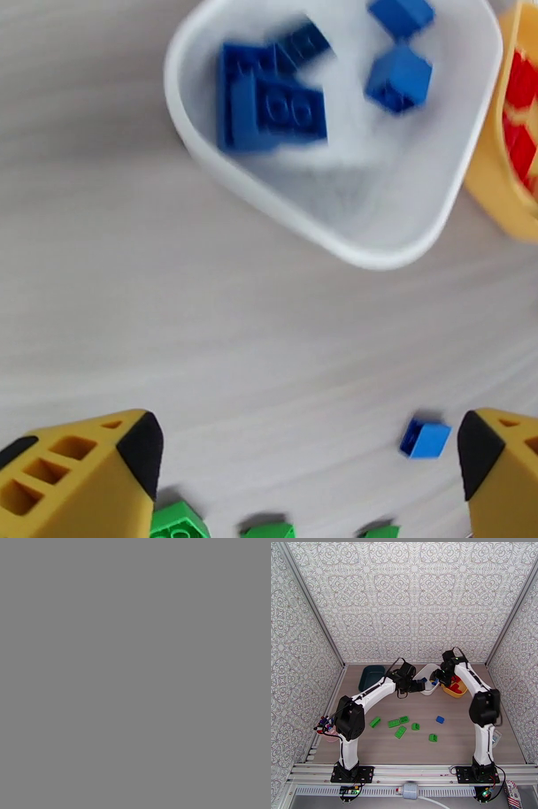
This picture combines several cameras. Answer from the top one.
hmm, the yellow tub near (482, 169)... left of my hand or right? That's right.
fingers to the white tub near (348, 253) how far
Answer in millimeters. Roughly 91 millimeters.
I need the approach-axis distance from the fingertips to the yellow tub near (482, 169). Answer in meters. 0.183 meters in the pointing direction.
